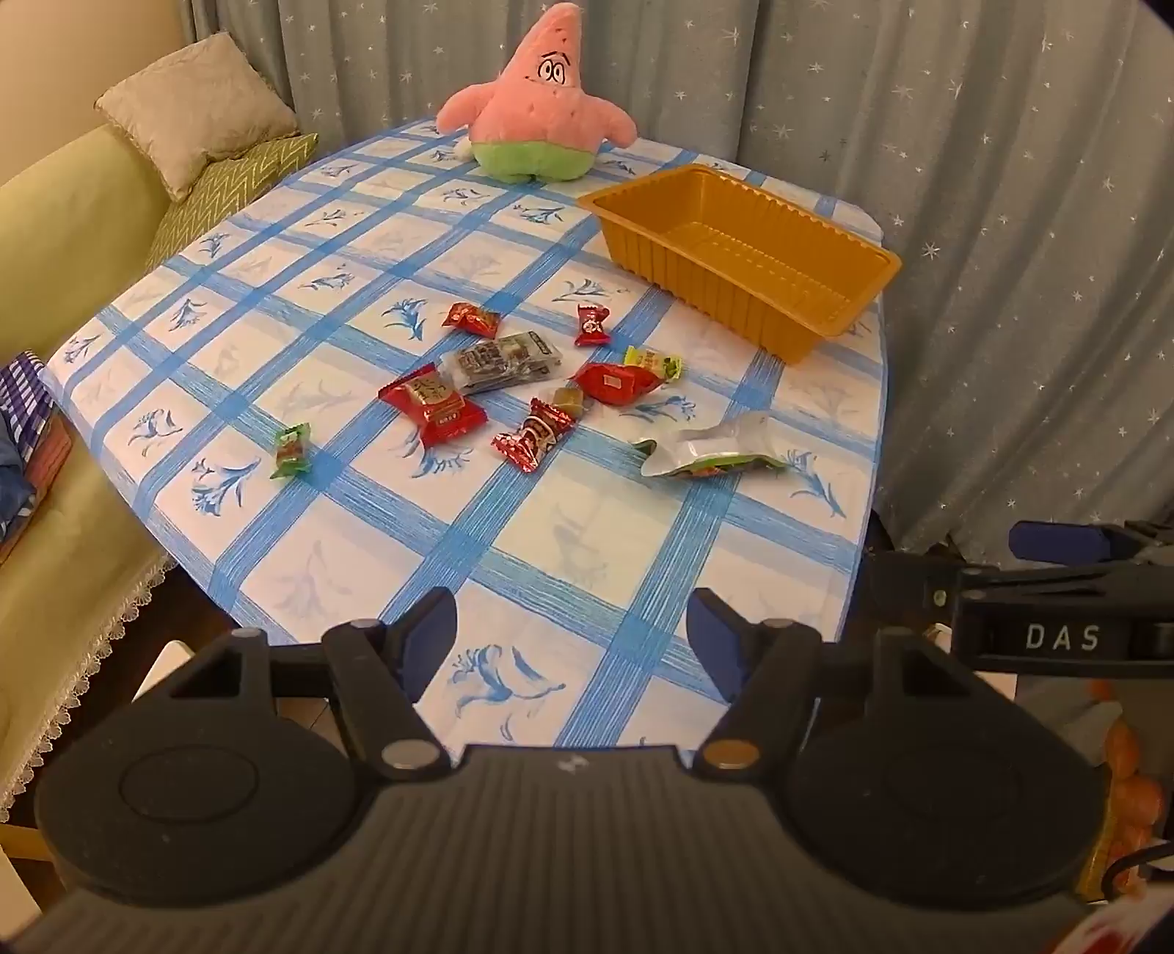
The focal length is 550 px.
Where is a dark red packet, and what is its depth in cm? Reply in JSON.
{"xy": [609, 382], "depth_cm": 39.0}
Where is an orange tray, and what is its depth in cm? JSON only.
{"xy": [752, 260], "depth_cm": 55.7}
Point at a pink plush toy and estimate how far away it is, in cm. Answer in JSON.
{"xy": [532, 120], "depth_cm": 55.7}
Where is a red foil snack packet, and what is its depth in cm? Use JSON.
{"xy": [442, 415], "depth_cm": 35.9}
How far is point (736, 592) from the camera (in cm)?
31.1
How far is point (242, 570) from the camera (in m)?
0.30
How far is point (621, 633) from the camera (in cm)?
29.3
